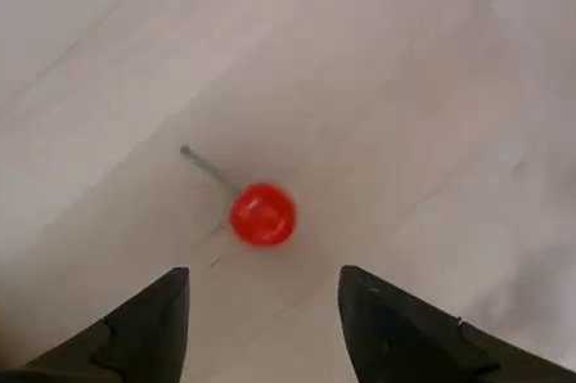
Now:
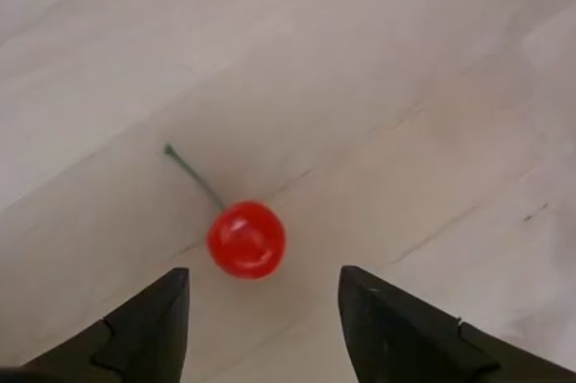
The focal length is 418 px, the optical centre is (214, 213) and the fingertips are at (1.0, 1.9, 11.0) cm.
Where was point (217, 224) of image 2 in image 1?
[235, 205]
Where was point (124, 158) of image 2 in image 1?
[149, 162]
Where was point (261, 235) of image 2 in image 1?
[274, 210]
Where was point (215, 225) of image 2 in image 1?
[234, 206]
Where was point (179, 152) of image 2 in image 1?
[195, 149]
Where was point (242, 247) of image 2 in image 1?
[258, 222]
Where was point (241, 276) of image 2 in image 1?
[260, 248]
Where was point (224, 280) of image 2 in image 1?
[246, 252]
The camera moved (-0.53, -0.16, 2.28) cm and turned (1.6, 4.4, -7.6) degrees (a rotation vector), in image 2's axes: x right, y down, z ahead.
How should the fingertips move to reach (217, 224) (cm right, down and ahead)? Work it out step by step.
In image 1: (235, 205)
Lens distortion: small
Corrected for the turn = (235, 205) rotated by (-1.6, -4.4, 7.6) degrees = (203, 217)
Parallax in x = 203 - 217 = -14 px
Pixels from centre = 203 - 214 = -11 px
Depth = (focal length · move right - pixels from centre · move ahead) / parallax = (418 · (-0.53) - (-11) · 2.28) / (-14) = (-221.54 - (-25.08)) / (-14) = -196.46 / (-14) = 14.0 cm
Right of the camera = (x - centre x) · depth / focal length = (217 - 214) · 14.0 / 418 = 0.1 cm
Down from the camera = (y - centre y) · depth / focal length = (224 - 213) · 14.0 / 418 = 0.4 cm
Offset = (right, down, depth) - fingertips = (0.1, 0.4, 14.0) - (1.0, 1.9, 11.0) = (-0.9, -1.5, 3.0) cm
Between the fingers? no
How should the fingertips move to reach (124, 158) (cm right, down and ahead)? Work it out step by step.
In image 1: (149, 162)
Lens distortion: small
Corrected for the turn = (149, 162) rotated by (-1.6, -4.4, 7.6) degrees = (123, 163)
Parallax in y = 163 - 158 = 5 px, too small to triangulate
Estimated depth ≈ 14.1 cm
Right of the camera = (x - centre x) · depth / focal length = (124 - 214) · 14.1 / 418 = -3.0 cm
Down from the camera = (y - centre y) · depth / focal length = (158 - 213) · 14.1 / 418 = -1.9 cm
Offset = (right, down, depth) - fingertips = (-3.0, -1.9, 14.1) - (1.0, 1.9, 11.0) = (-4.0, -3.8, 3.1) cm
Between the fingers? no
